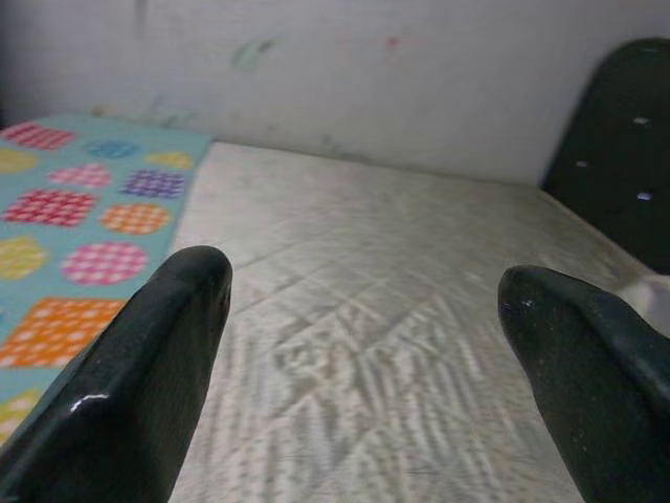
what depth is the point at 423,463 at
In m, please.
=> Maybe 0.496 m.
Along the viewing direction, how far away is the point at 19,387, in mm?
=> 478 mm.
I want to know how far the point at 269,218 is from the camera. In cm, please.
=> About 93.4 cm.
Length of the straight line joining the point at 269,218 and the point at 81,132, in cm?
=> About 58.1 cm, straight-line.
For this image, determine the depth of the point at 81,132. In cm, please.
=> I'd estimate 108.5 cm.
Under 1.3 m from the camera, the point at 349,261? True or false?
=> True.
